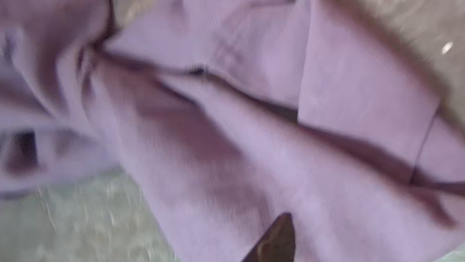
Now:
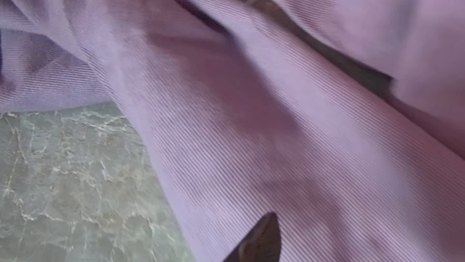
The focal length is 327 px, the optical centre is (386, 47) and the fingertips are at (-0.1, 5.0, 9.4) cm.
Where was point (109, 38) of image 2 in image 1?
[112, 117]
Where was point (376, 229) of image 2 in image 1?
[289, 206]
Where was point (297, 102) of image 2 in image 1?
[237, 136]
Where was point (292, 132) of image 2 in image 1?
[236, 157]
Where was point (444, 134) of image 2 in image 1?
[333, 137]
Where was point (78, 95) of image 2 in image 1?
[92, 165]
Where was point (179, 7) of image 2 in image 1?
[158, 89]
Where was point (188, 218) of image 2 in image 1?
[168, 223]
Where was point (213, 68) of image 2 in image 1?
[182, 124]
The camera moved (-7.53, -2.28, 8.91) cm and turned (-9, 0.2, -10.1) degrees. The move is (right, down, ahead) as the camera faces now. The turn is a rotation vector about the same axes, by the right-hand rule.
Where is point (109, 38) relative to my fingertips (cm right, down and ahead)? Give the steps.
Same point in image 1: (112, 117)
Lens distortion: small, but non-square pixels can throw off triangulation
Depth ≈ 17.1 cm
Right of the camera = (x - centre x) · depth / focal length = (109 - 386) · 17.1 / 327 = -14.5 cm
Down from the camera = (y - centre y) · depth / focal length = (38 - 47) · 17.1 / 327 = -0.5 cm
Offset = (right, down, depth) - fingertips = (-14.5, -0.5, 17.1) - (-0.1, 5.0, 9.4) = (-14.4, -5.5, 7.7) cm
Between the fingers? no
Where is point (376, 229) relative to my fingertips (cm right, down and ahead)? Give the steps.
Same point in image 1: (289, 206)
Lens distortion: small
With the camera's turn undone = (289, 206) rotated by (9, -0.2, 10.1) degrees = (273, 129)
Shift in x = 273 - 376 = -103 px
Pixels from centre = 273 - 386 = -113 px
Depth = (focal length · move right - pixels from centre · move ahead) / shift = (327 · (-7.53) - (-113) · 8.91) / (-103) = (-2462.31 - (-1006.83)) / (-103) = -1455.48 / (-103) = 14.1 cm
Right of the camera ≈ -0.4 cm
Down from the camera ≈ 7.3 cm
Offset = (right, down, depth) - fingertips = (-0.4, 7.3, 14.1) - (-0.1, 5.0, 9.4) = (-0.3, 2.3, 4.7) cm
Between the fingers? no
